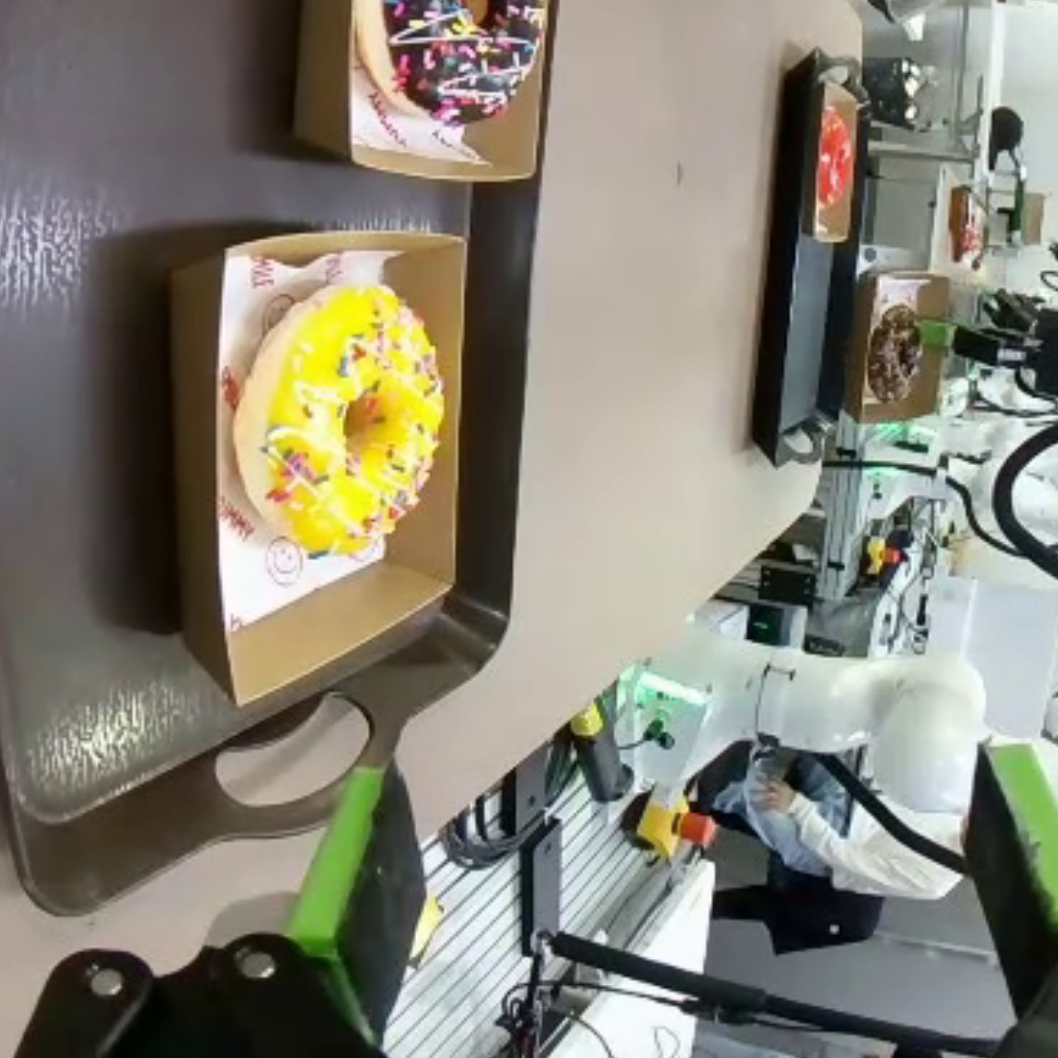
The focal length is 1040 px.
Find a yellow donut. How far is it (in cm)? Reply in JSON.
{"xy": [341, 410], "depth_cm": 33.3}
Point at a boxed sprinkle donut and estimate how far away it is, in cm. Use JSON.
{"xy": [425, 24], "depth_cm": 33.7}
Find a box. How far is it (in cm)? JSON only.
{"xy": [263, 655], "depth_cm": 33.4}
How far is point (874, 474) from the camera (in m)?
2.81
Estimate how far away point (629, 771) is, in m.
1.11
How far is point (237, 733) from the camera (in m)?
0.35
